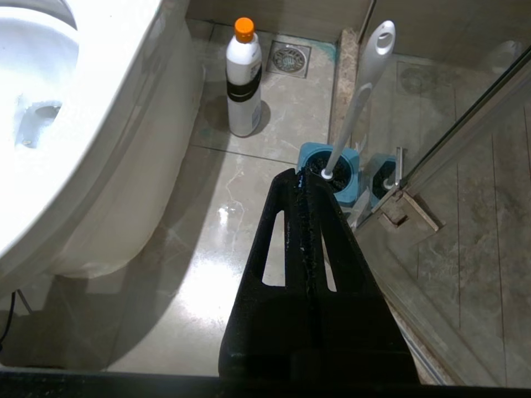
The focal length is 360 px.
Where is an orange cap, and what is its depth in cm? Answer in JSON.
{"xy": [243, 24], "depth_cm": 54.9}
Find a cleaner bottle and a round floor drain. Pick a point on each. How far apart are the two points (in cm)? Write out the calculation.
Cleaner bottle: at (243, 54), depth ≈ 57.4 cm
Round floor drain: at (287, 58), depth ≈ 85.6 cm
Difference in the image plane ≈ 13.6 cm
Depth difference = 85.6 - 57.4 = 28.2 cm
Straight-line distance = sqrt(difference in the image plane^2 + depth difference^2) = sqrt(13.6^2 + 28.2^2) = 31.3 cm
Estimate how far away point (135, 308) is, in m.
0.636
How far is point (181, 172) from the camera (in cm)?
73.2
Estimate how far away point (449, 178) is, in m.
0.325
